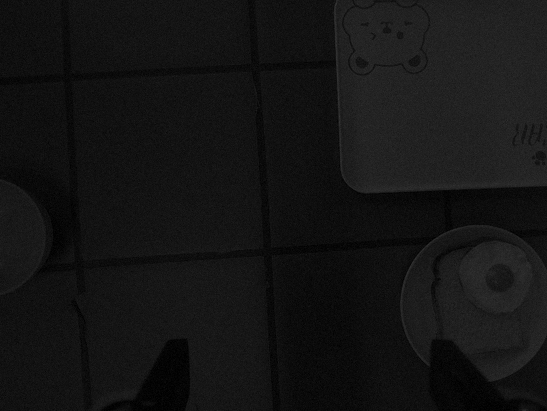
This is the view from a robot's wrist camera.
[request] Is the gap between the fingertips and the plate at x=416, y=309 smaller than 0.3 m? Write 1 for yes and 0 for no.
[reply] 0
